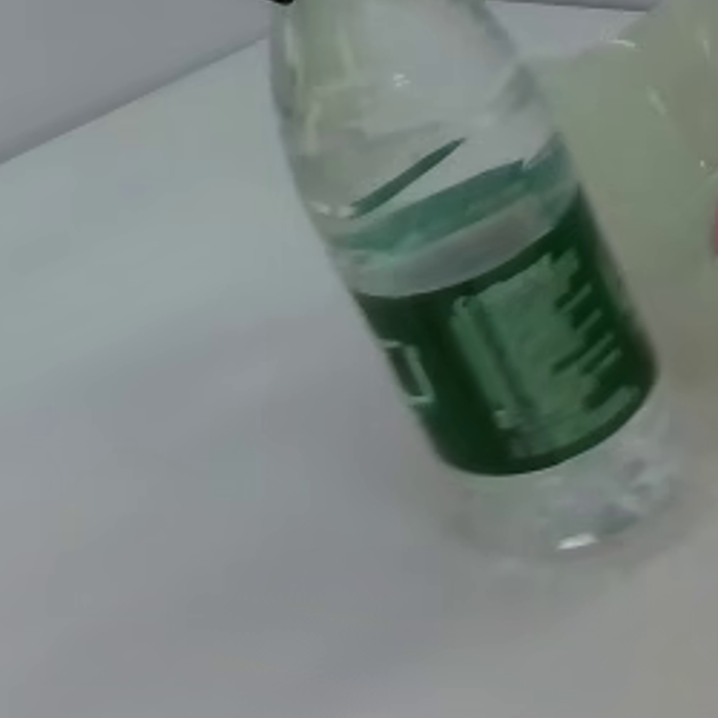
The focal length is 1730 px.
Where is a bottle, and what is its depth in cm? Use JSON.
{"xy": [435, 179], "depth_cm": 38.2}
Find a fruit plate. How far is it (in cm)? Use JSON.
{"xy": [716, 78], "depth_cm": 58.7}
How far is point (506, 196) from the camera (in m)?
0.385
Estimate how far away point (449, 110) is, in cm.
38.4
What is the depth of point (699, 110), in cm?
58.3
